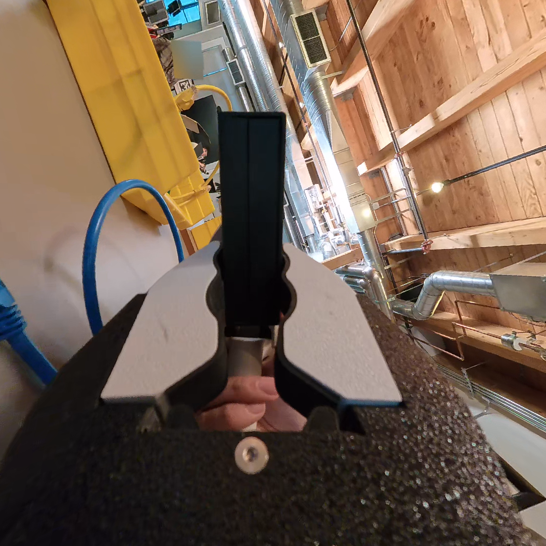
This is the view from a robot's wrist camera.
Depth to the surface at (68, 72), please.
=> 11.5 in
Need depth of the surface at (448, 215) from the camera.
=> 139.6 in
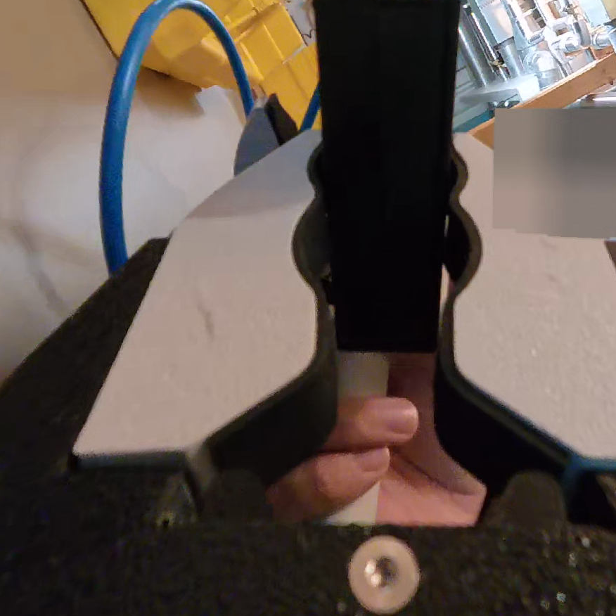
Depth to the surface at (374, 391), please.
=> 8.8 in
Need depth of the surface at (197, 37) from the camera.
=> 12.7 in
